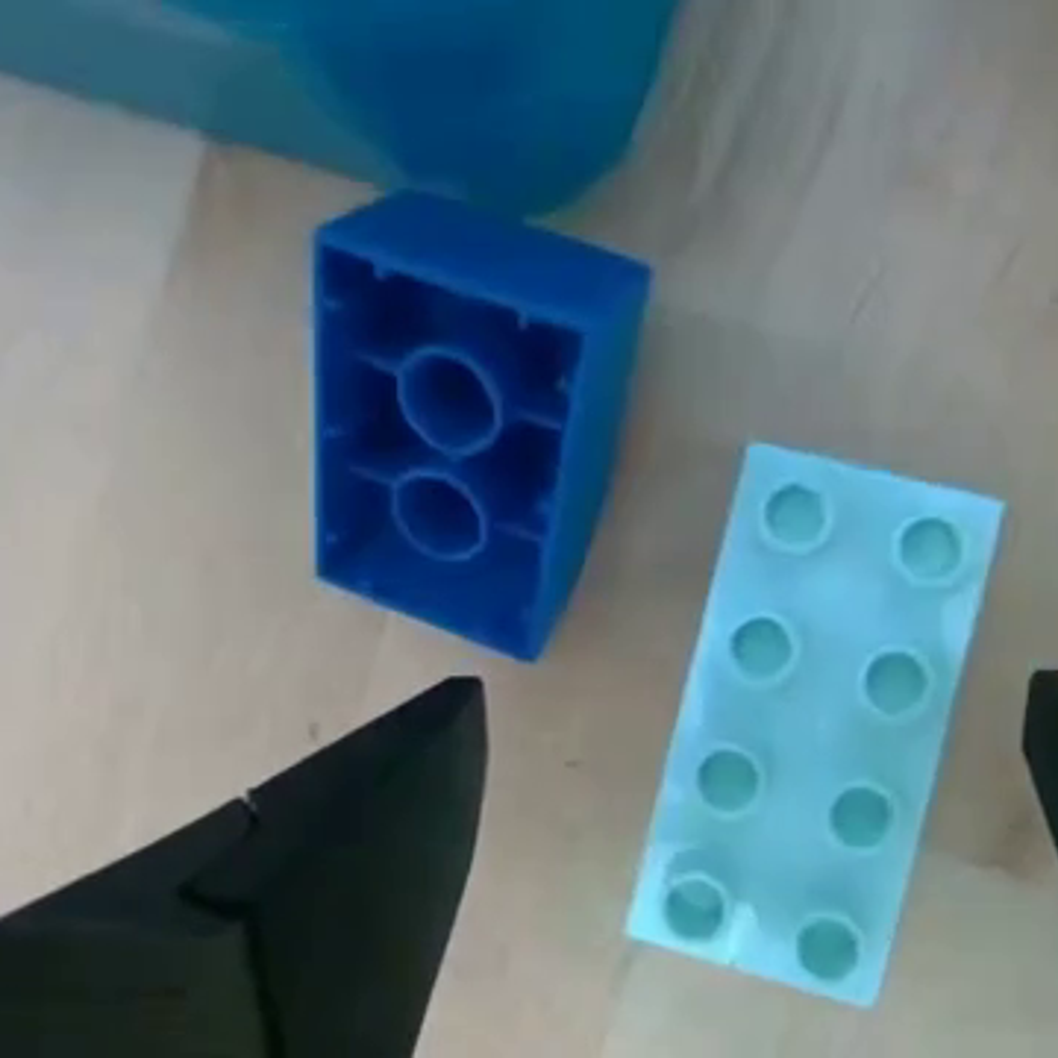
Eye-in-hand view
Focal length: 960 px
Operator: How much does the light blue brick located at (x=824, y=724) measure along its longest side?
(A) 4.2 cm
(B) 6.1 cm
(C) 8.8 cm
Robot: B
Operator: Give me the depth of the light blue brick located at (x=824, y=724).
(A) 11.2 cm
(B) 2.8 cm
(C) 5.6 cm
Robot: A
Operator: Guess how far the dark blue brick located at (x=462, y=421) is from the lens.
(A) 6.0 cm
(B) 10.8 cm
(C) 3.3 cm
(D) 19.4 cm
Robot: B
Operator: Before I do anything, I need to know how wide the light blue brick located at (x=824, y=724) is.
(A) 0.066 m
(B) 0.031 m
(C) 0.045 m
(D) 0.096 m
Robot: B
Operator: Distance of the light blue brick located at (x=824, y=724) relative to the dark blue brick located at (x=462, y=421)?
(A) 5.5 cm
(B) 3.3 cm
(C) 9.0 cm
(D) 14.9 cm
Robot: A
